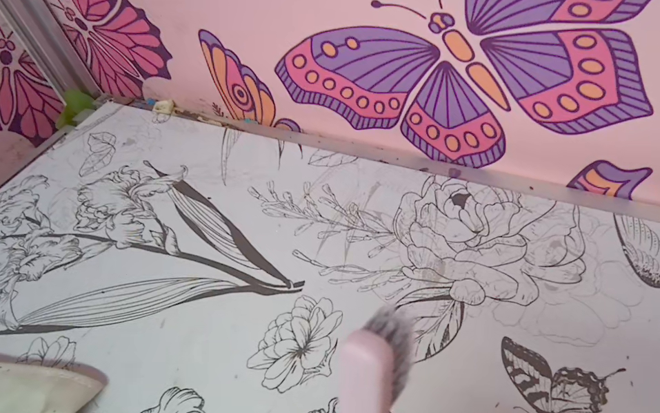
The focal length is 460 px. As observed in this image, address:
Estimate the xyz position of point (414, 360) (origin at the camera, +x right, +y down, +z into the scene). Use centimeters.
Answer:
(5.2, 8.6, 26.9)

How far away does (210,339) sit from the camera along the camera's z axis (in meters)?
0.315

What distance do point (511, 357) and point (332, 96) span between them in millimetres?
269

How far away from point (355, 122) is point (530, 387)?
27.2cm

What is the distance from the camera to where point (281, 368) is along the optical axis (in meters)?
0.287

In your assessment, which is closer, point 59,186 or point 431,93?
point 431,93

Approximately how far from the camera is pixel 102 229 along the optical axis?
41.6 centimetres

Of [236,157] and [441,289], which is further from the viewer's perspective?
[236,157]

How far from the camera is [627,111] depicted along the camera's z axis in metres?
0.299

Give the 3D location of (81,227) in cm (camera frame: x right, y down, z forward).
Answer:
(-20.3, 1.9, 42.3)

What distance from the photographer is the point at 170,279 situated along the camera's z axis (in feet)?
1.180

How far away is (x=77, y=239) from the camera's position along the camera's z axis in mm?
413

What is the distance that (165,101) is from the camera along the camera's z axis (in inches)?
22.09

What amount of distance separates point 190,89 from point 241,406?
0.351 metres

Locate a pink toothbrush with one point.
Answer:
(367,405)

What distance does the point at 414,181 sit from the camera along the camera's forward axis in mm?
373

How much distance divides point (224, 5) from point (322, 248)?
221mm

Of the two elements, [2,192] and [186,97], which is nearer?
[2,192]
